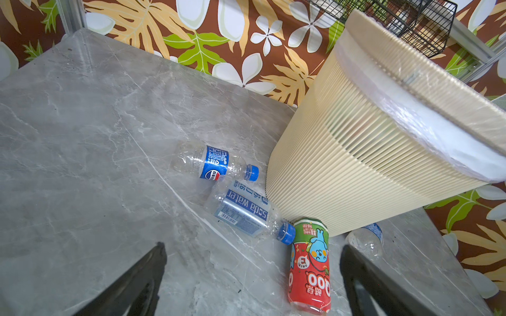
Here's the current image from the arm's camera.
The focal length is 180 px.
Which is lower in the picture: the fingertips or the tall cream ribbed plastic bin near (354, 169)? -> the fingertips
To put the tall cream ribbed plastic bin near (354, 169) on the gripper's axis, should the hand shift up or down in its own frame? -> down
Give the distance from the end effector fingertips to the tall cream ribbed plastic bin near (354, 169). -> 0.189 meters
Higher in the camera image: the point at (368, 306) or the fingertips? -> the fingertips
